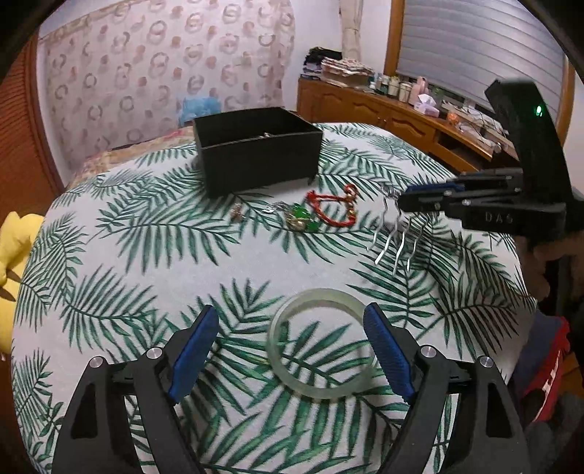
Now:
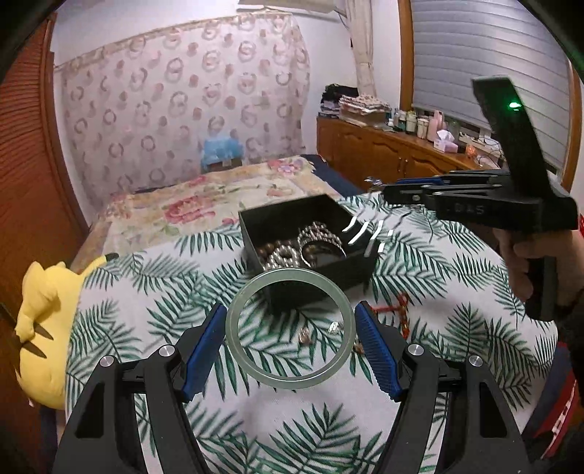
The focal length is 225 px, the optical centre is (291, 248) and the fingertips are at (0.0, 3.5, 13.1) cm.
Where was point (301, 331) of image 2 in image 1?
[233, 208]
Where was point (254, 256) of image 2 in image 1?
[201, 157]
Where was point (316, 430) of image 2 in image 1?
[235, 308]
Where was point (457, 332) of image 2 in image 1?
[418, 232]
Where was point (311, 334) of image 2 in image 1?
[245, 212]
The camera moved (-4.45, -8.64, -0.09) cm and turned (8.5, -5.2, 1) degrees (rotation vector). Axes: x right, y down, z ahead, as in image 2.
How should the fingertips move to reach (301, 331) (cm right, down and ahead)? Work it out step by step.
Match in image 1: (233, 208)
Lens distortion: small
With the camera's turn undone = (233, 208) rotated by (-8.5, 5.2, -1) degrees = (255, 243)
Parallax in y = 243 − 331 = -88 px
Pixels from centre = 243 − 248 = -5 px
Depth = (focal length × move down − pixels from centre × move ahead) ÷ parallax = (225 × (-8.64) − (-5) × (-0.09)) ÷ (-88) = (-1944 − 0.45) ÷ (-88) = -1944.45 ÷ (-88) = 22.1 cm
Right of the camera ≈ 1.0 cm
Down from the camera ≈ 8.5 cm
Offset = (right, down, depth) − fingertips = (1.0, 8.5, 22.1) − (0.0, 3.5, 13.1) = (1.0, 5.0, 9.0) cm
Between the fingers? no
